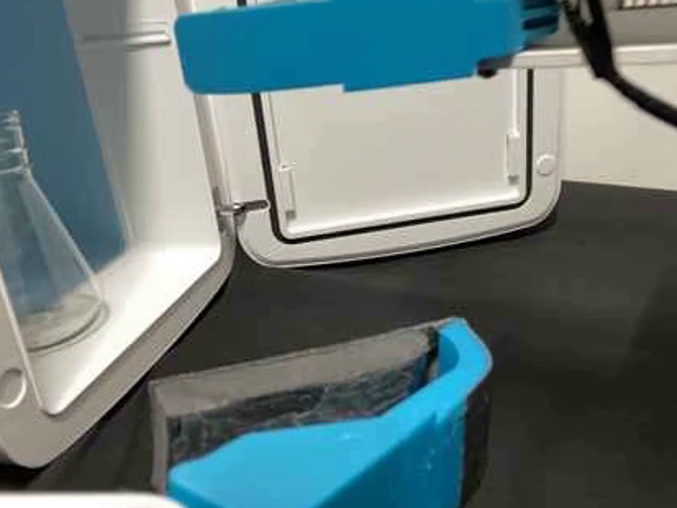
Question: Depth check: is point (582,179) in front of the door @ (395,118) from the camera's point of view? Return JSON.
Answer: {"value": false}

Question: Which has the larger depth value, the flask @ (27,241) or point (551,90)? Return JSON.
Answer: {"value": "point (551,90)"}

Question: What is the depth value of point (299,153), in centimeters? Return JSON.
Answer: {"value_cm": 55.2}

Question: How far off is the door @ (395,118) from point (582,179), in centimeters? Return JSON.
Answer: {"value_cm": 23.4}

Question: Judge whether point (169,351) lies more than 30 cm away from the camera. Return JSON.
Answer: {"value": true}

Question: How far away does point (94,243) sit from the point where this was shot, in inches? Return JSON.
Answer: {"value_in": 21.4}

